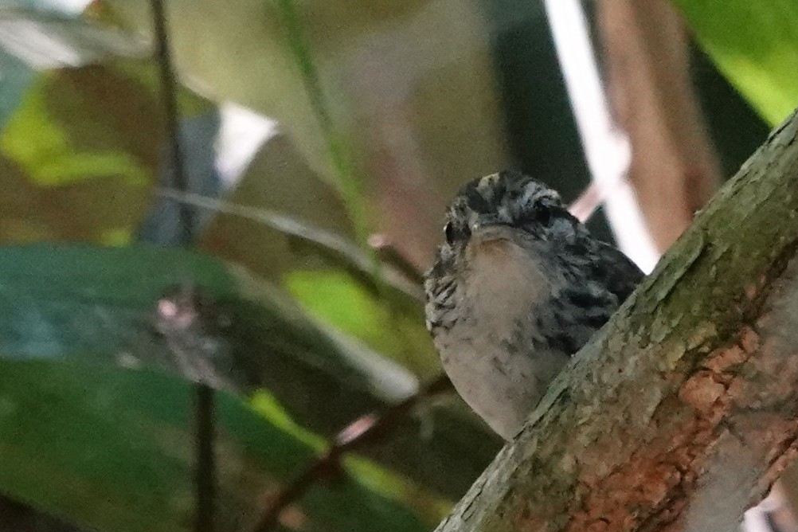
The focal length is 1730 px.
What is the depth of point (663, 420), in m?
0.322
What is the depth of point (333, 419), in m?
0.496
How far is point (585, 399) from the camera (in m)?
0.330
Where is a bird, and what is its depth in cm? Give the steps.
Position in the image: (516, 295)
Edges: (493, 428), (537, 180)
Span in the image = √((537 - 493)² + (428 - 180)²) = 252 px
Physical span ≈ 6.2 cm
Depth = focal length × physical span / span in the image = 1730 × 6.2 / 252 = 42.6 cm
